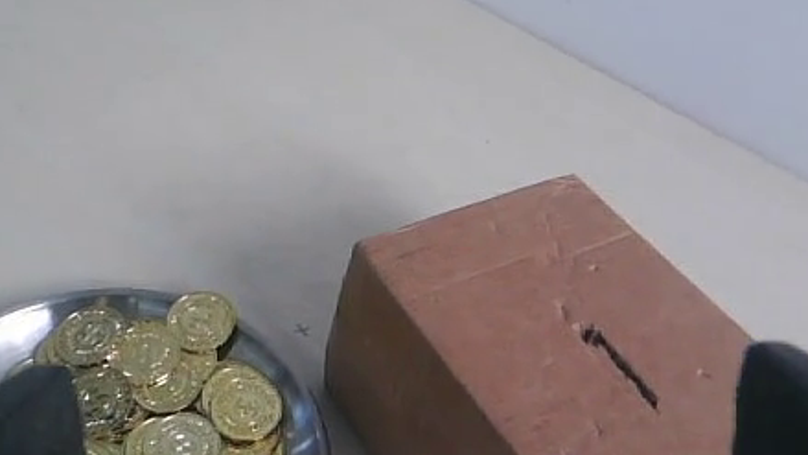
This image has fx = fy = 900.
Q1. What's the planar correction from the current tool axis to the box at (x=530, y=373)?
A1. Move 5.4cm right and 12.6cm down.

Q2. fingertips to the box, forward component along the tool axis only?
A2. Roughly 20.4cm ahead of the tips.

